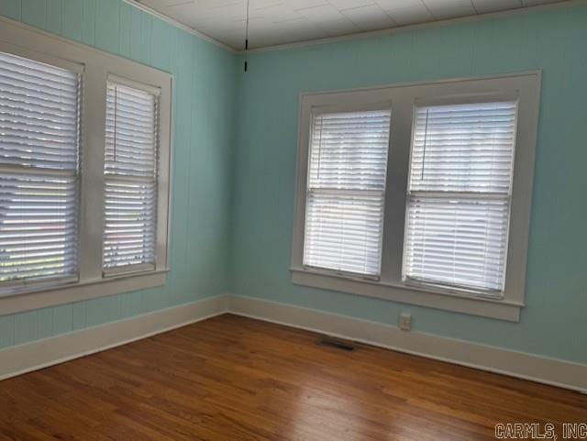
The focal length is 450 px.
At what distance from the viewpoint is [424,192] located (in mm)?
3619

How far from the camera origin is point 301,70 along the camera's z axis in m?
4.22

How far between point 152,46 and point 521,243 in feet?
10.8

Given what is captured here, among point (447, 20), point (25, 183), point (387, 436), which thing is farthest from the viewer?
point (447, 20)

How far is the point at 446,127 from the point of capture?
11.6 ft

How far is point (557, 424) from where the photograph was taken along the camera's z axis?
2590mm

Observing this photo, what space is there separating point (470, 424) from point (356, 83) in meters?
2.78

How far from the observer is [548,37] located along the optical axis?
3.18 metres

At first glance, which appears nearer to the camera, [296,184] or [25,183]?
[25,183]

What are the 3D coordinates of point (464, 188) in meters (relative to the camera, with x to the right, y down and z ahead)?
(1.33, -0.25, 3.46)

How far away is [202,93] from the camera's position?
4.22 m

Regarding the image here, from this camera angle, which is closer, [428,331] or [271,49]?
[428,331]

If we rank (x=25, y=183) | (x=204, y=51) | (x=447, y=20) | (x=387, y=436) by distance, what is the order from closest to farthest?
(x=387, y=436) < (x=25, y=183) < (x=447, y=20) < (x=204, y=51)

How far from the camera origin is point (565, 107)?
3129mm

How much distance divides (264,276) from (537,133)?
107 inches

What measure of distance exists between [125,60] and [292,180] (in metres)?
1.76

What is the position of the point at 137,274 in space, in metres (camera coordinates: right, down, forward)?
(-1.30, 0.45, 3.71)

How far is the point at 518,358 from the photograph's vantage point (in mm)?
3307

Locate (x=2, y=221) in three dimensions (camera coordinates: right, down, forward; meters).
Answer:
(-1.82, 0.01, 2.79)

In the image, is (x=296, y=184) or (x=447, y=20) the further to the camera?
(x=296, y=184)

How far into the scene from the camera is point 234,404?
2.65 m

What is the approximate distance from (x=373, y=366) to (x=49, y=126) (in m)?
2.88

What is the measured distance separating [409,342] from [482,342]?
0.58 meters
